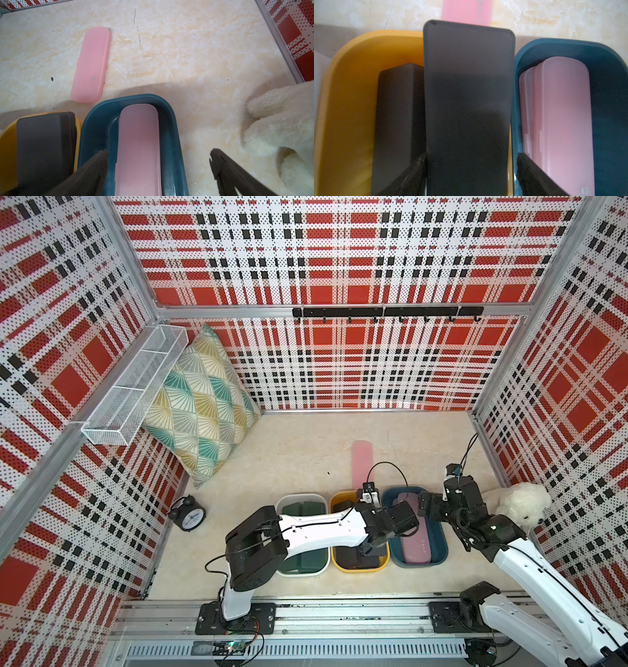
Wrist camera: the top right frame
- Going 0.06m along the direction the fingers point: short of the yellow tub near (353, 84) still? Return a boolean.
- false
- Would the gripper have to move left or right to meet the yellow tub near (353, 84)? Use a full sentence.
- Horizontally, the yellow tub near (353, 84) is offset from the gripper to the left.
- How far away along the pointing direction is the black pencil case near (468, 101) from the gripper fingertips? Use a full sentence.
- The axial distance from the jaws to the black pencil case near (468, 101) is 1.1cm.
